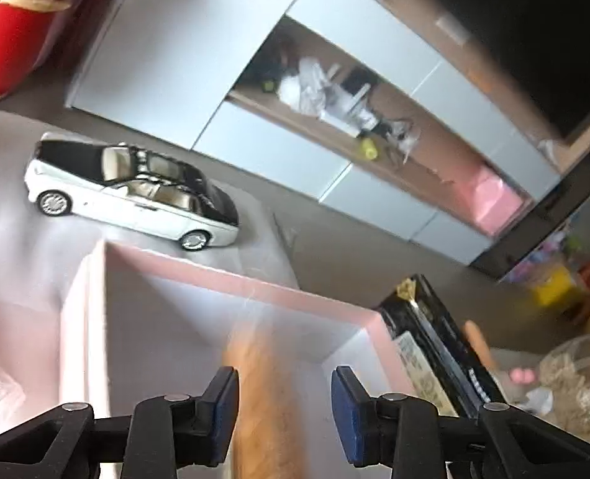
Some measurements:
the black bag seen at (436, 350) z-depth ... 0.4 m
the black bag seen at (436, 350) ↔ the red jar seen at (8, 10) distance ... 0.9 m
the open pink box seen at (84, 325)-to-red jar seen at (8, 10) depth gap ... 0.5 m
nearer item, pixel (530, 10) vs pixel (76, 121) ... Pixel (76, 121)
